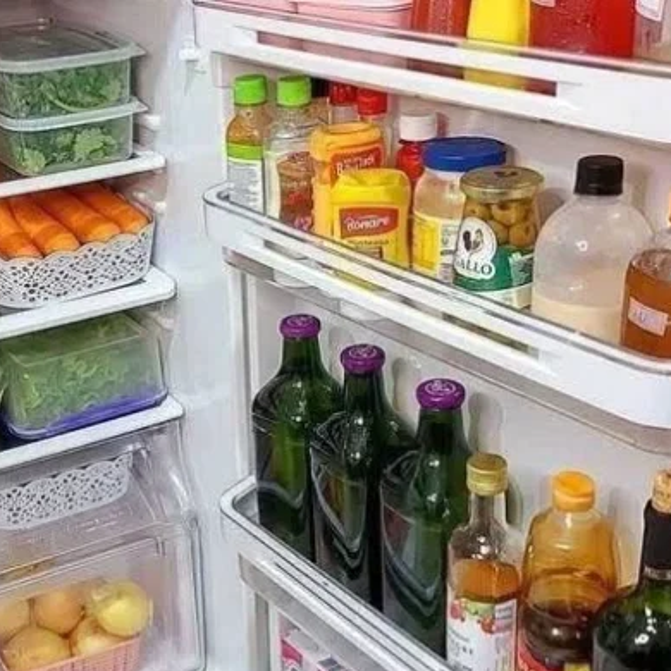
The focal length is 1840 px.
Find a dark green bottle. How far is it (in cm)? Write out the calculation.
Pixel: (425, 513)
Endpoints: (412, 634), (443, 382)
Apparent size = √((443 - 412)² + (634 - 382)²) = 254 px
Real size ≈ 24.5 cm
Depth = focal length × real size / apparent size = 1840 × 24.5 / 254 = 177.5 cm
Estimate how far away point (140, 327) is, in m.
2.25
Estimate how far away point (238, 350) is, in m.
2.03
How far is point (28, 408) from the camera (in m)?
2.17
